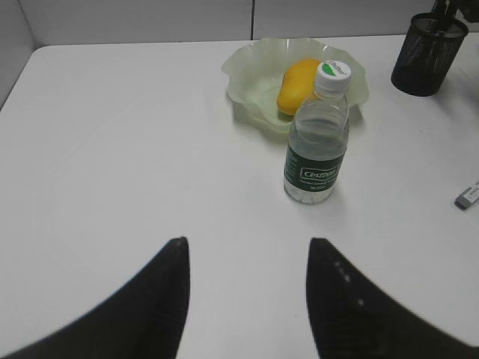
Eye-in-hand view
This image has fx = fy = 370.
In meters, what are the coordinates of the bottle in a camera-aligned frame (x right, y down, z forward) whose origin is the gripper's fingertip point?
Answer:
(0.076, -0.073, 0.239)
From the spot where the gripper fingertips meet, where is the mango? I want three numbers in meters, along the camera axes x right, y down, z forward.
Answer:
(0.082, -0.161, 0.410)
